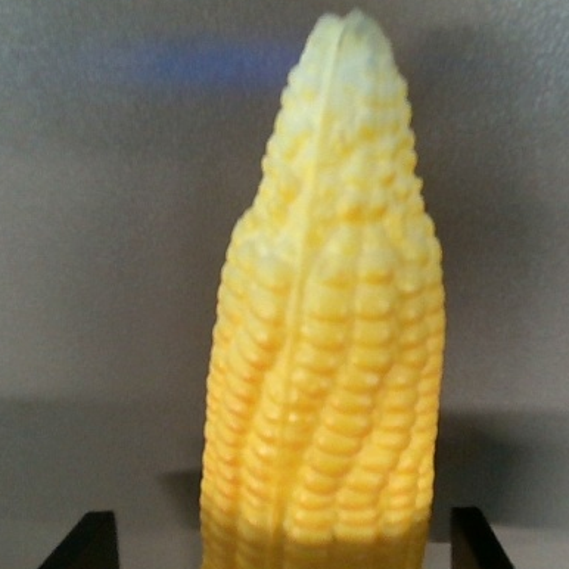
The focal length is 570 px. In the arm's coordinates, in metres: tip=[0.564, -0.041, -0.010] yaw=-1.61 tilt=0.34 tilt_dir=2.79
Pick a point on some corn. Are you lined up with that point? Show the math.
Corn: at (327, 336)
Where the gripper would land: (286, 518)
Error right in the picture ≈ 0.016 m
Error up in the picture ≈ 0.079 m
Picture right, in the arm's axes = (cos(yaw), sin(yaw)) = (cos(-1.61), sin(-1.61)) = (-0.039, -0.999)
Picture up, in the arm's axes = (-sin(yaw), cos(yaw)) = (0.999, -0.039)
Move = error right × picture right + error up × picture up = 0.016 × (-0.039, -0.999) + 0.079 × (0.999, -0.039) = (0.078, -0.019) m
Target = tip + move = (0.564, -0.041) + (0.078, -0.019) = (0.642, -0.060) m
Distance to move = √(0.078² + (-0.019)²) = 0.080 m
Lined up (within 0.02 m)? 0.080 ≥ 0.02, so no
